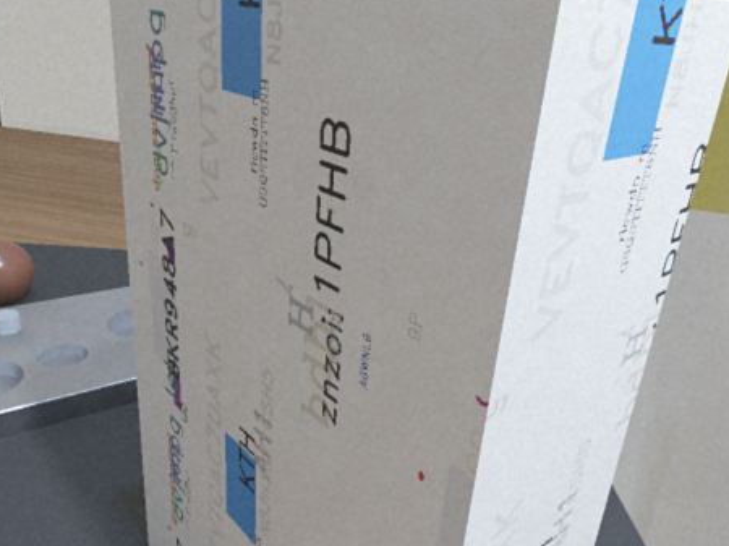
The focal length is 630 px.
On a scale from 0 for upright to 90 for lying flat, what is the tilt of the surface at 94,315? Around 90 degrees
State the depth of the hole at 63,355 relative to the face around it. Around 0.006 meters
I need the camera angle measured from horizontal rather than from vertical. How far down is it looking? Around 22 degrees
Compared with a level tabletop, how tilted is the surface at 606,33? Around 90 degrees
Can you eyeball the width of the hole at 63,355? Around 0.025 meters
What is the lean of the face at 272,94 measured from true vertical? Around 0 degrees
